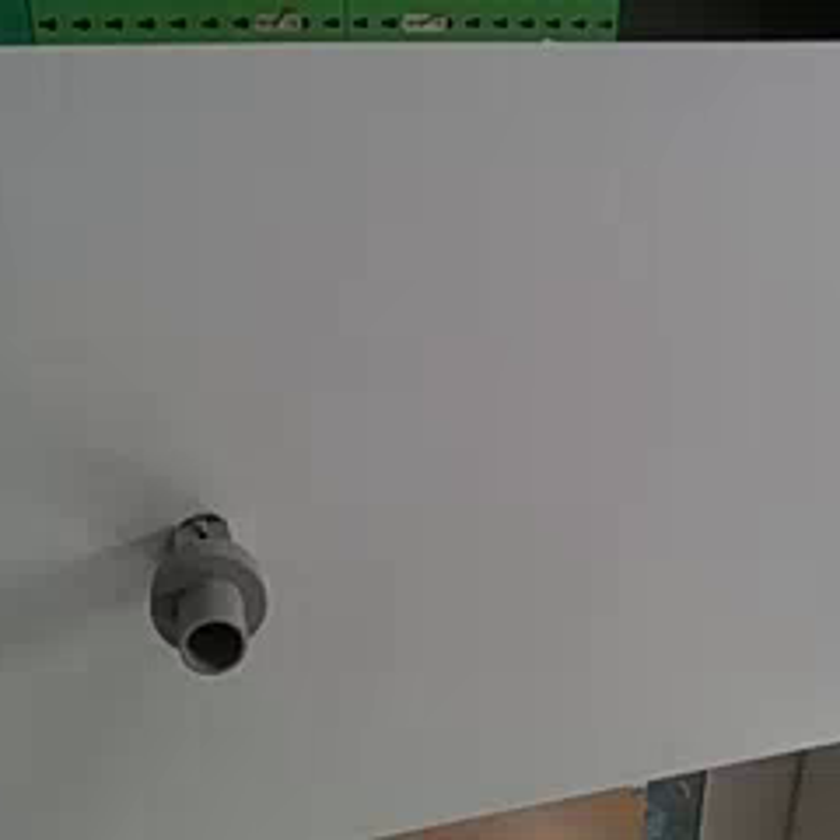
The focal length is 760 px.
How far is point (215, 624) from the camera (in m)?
0.447
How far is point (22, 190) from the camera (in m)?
0.419
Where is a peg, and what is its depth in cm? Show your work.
Location: (211, 607)
Opposite edges: (152, 595), (264, 595)
Span in the image = 264 − 152 = 112 px
True span ≈ 6.4 cm
Distance = focal length × true span ÷ span in the image = 760 × 6.4 ÷ 112 = 43.4 cm
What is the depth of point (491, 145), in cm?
46.6
